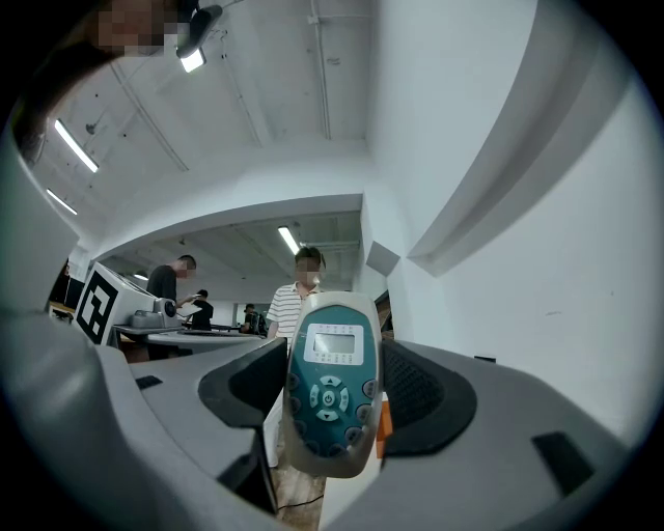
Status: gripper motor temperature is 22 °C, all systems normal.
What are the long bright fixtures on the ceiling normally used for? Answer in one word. Lighting
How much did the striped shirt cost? Can't tell from the photo.
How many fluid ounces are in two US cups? 16 fluid ounces
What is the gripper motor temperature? 22 °C
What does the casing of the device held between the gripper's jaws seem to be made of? It seems to be made of plastic.
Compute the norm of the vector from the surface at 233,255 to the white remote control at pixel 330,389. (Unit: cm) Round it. 520 cm or so.
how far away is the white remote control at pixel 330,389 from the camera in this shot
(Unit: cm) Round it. Estimated at 7 cm.
